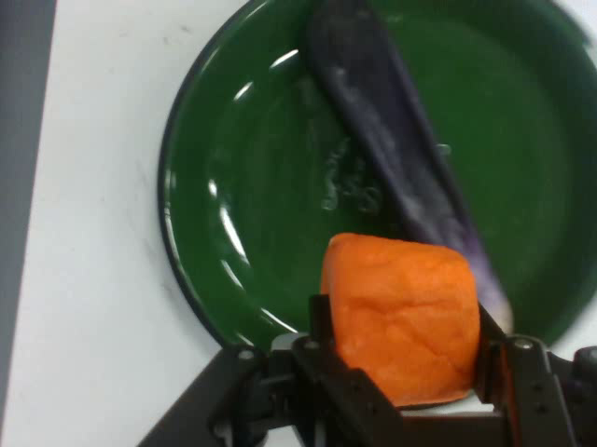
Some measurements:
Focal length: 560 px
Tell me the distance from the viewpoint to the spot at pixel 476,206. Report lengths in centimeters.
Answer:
27.6 cm.
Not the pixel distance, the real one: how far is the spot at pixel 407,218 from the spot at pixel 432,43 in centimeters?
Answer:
9.0 cm.
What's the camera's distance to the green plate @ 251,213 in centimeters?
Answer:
28.9 cm.
